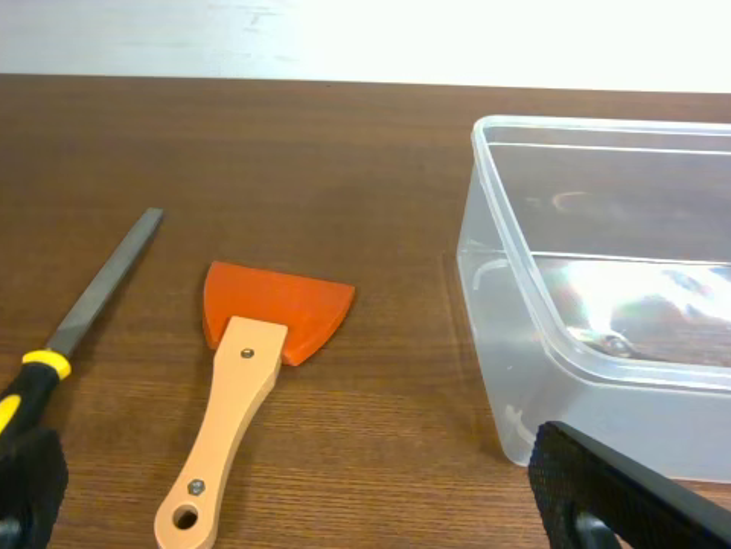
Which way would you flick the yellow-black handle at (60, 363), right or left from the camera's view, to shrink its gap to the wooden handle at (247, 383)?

Right.

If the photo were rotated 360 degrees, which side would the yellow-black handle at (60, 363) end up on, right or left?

Left.

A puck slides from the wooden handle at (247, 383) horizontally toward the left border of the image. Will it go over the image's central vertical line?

No.

